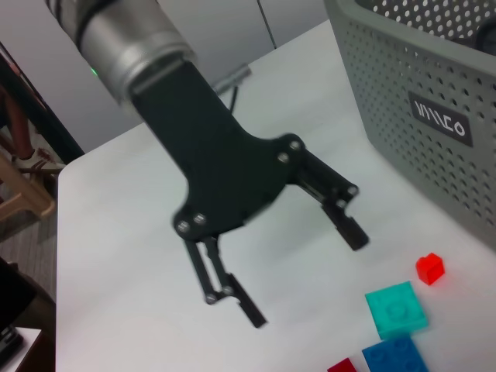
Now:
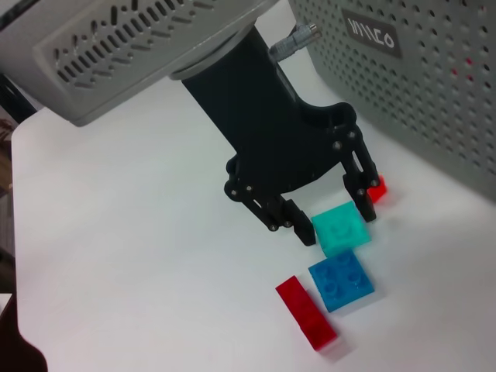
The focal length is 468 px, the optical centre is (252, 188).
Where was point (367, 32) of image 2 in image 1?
[435, 117]
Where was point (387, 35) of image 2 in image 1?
[458, 123]
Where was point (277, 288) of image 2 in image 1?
[328, 369]
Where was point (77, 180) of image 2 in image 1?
[124, 228]
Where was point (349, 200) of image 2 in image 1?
[406, 279]
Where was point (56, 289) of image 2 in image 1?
[97, 342]
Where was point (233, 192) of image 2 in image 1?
moved
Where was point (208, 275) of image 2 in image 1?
[254, 345]
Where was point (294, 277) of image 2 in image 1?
[347, 359]
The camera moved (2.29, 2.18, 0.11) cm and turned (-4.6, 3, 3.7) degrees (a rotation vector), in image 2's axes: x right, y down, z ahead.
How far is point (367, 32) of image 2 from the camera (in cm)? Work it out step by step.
Match in image 1: (435, 117)
Lens distortion: small
With the camera's turn undone = (435, 117) rotated by (4.6, -3, -3.7) degrees = (404, 69)
Shift in x = 404 - 367 = 37 px
Pixels from centre = 404 - 252 = 152 px
Depth = (focal length * move right - pixels from centre * move ahead) / shift = (468 * 2.29 - 152 * 0.11) / 37 = (1071.72 - 16.72) / 37 = 1055 / 37 = 28.5 cm
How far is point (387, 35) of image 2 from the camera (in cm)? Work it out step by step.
Match in image 1: (458, 123)
Lens distortion: small
With the camera's turn undone = (458, 123) rotated by (4.6, -3, -3.7) degrees = (427, 74)
Shift in x = 427 - 387 = 40 px
Pixels from centre = 427 - 252 = 175 px
Depth = (focal length * move right - pixels from centre * move ahead) / shift = (468 * 2.29 - 175 * 0.11) / 40 = (1071.72 - 19.25) / 40 = 1052.47 / 40 = 26.3 cm
